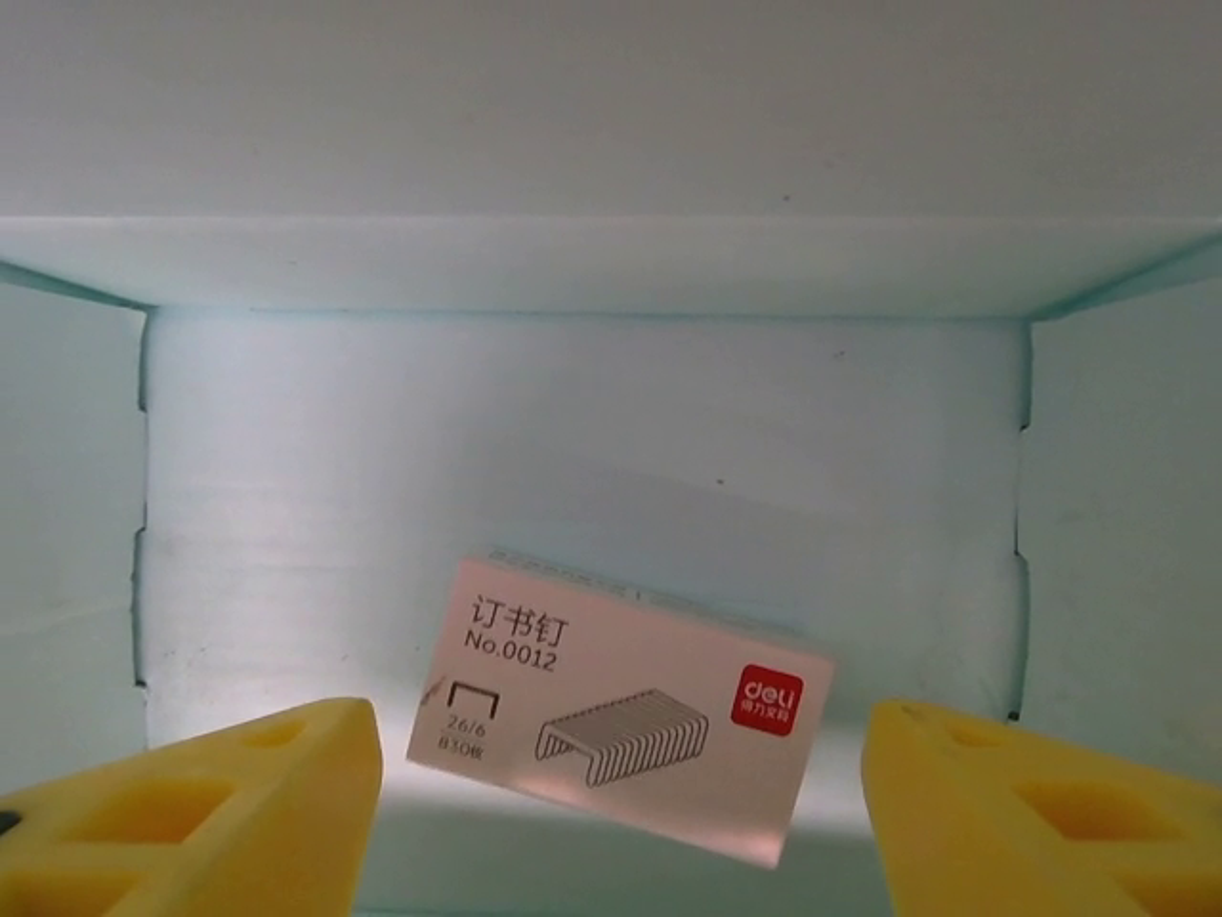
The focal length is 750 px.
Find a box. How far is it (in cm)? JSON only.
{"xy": [587, 696], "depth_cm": 10.3}
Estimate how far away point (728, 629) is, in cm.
10.4
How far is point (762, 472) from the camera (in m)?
0.118
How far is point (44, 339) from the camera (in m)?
0.101
